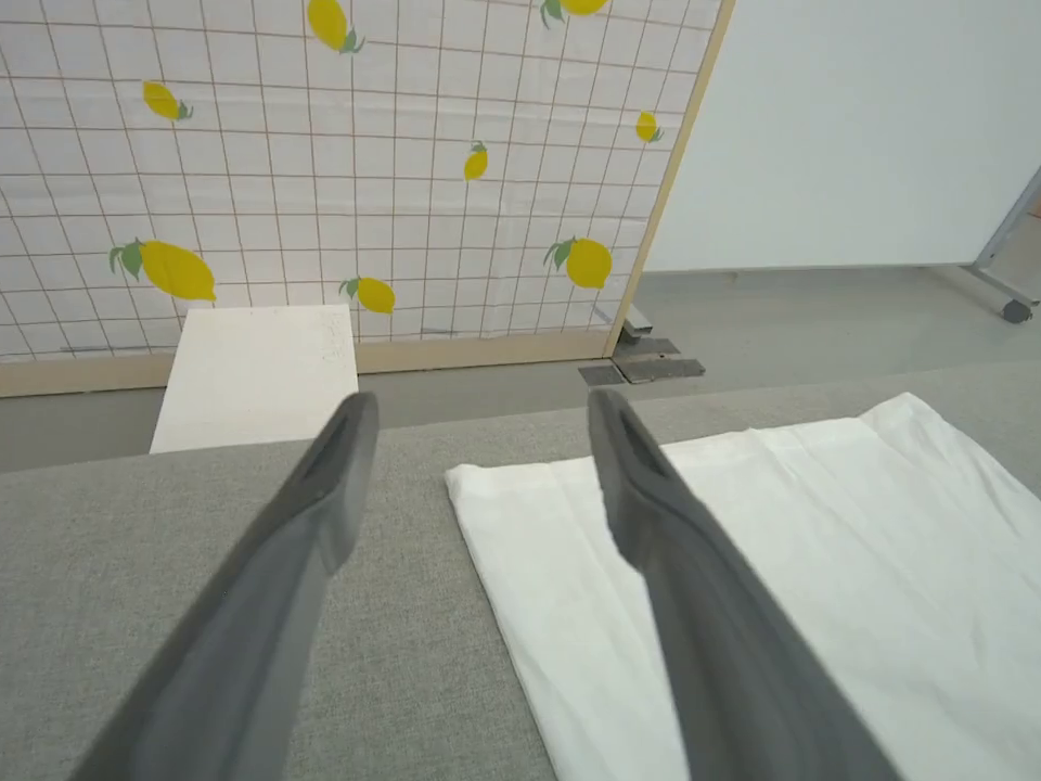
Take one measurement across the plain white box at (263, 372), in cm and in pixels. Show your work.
True size ≈ 22.6 cm
Opposite edges: (168, 381), (355, 364)
Size in pixels = sqrt((355 - 168)^2 + (381 - 364)^2) = 188 px
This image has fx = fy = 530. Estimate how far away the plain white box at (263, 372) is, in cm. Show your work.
Depth = focal length * true size / size in pixels = 530 * 22.6 / 188 = 63.7 cm
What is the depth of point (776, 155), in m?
0.994
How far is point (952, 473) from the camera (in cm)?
32.8
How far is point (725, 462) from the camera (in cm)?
32.3
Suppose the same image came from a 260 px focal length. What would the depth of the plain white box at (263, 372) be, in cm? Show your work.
Depth = focal length * true size / size in pixels = 260 * 22.6 / 188 = 31.3 cm
